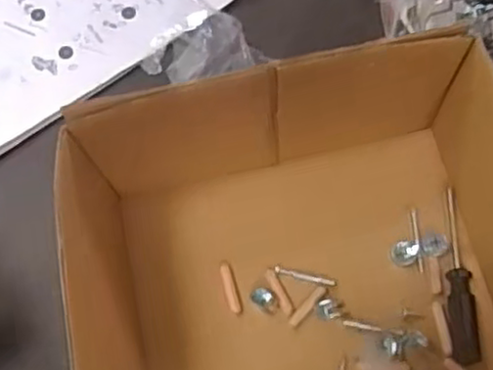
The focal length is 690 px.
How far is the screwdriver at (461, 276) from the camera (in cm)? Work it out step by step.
Edges: (447, 187), (468, 368)
True size parallel to the image plane ≈ 10.1 cm
Size in the image = sqrt((468 - 447)^2 + (368 - 187)^2) = 182 px
Depth = focal length * true size / size in the image = 690 * 10.1 / 182 = 38.3 cm
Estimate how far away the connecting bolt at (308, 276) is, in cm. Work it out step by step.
Edges: (274, 270), (336, 284)
True size parallel to the image plane ≈ 3.6 cm
Size in the image = sqrt((336 - 274)^2 + (284 - 270)^2) = 64 px
Depth = focal length * true size / size in the image = 690 * 3.6 / 64 = 38.8 cm
